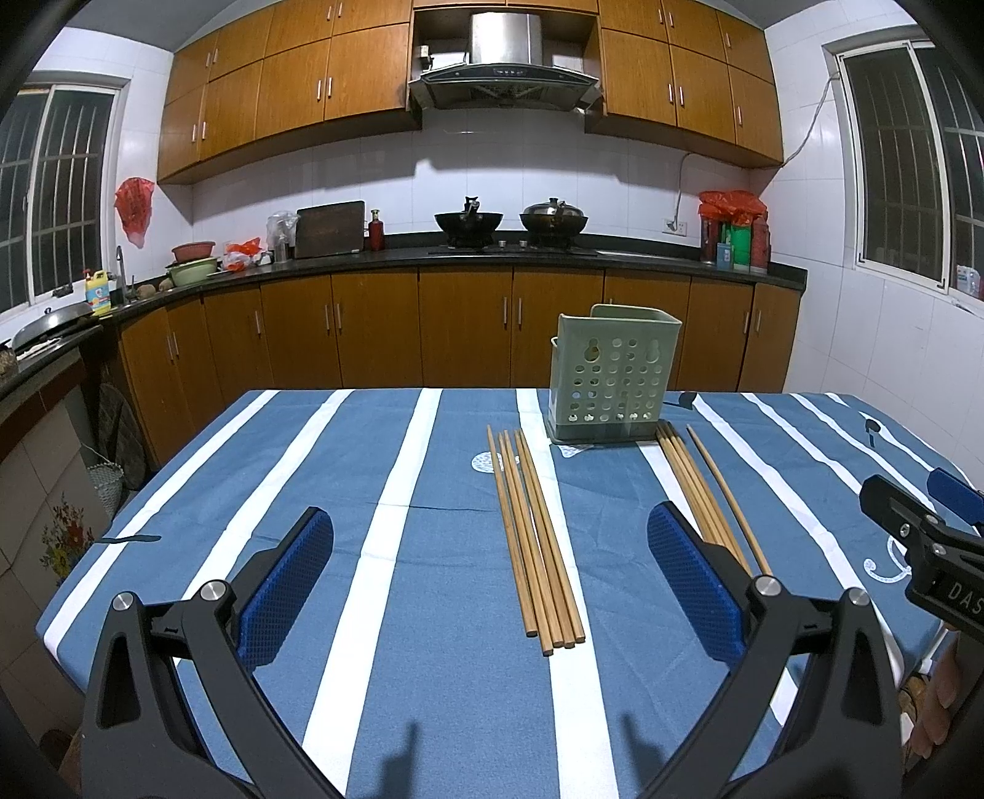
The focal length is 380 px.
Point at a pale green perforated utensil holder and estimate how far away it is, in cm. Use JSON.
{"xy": [613, 356], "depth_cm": 37.2}
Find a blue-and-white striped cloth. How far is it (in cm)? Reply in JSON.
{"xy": [408, 678], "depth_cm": 17.0}
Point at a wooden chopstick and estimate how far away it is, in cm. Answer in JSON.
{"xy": [497, 467], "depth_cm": 37.0}
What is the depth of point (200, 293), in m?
1.42
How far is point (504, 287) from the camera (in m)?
1.48
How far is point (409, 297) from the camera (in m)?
1.49
